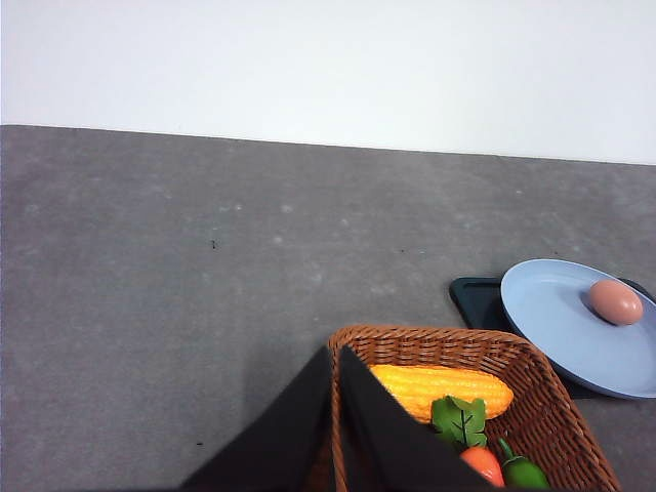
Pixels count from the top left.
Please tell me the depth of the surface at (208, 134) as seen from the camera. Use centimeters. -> Its depth is about 77.0 cm.
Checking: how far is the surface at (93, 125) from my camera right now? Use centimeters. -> That's 72.8 cm.
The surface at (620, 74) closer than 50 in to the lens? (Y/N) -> Y
